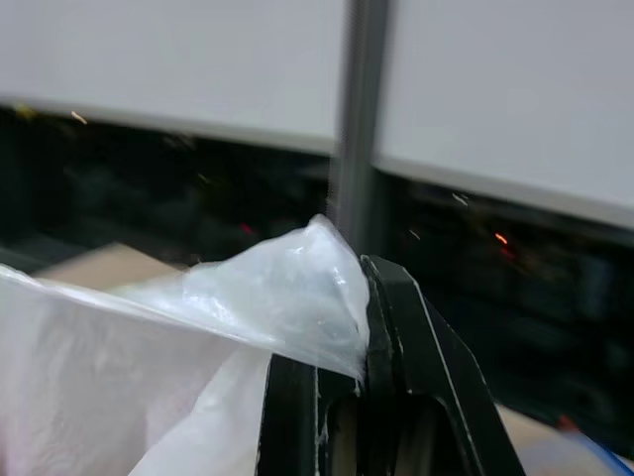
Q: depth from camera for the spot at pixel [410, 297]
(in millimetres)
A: The spot at pixel [410, 297] sits about 72 mm away.
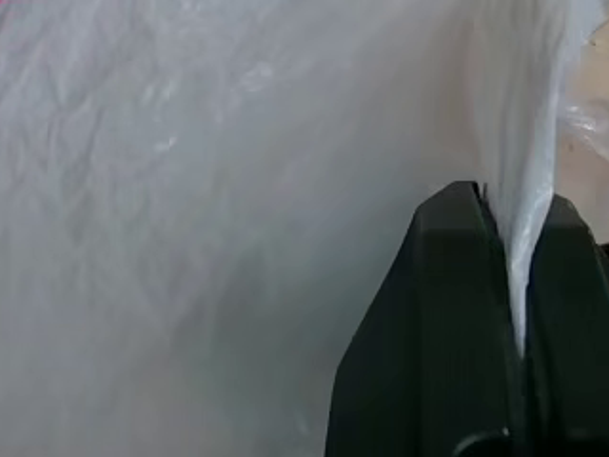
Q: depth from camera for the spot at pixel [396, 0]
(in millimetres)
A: The spot at pixel [396, 0] sits about 131 mm away.
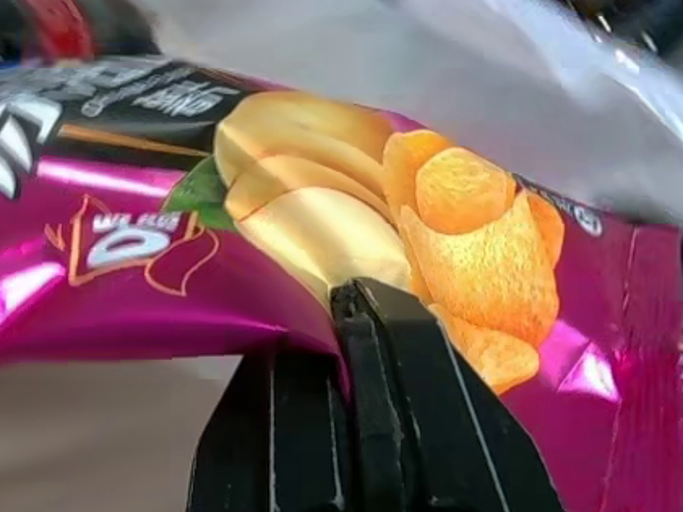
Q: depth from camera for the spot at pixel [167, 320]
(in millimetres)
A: The spot at pixel [167, 320] sits about 69 mm away.
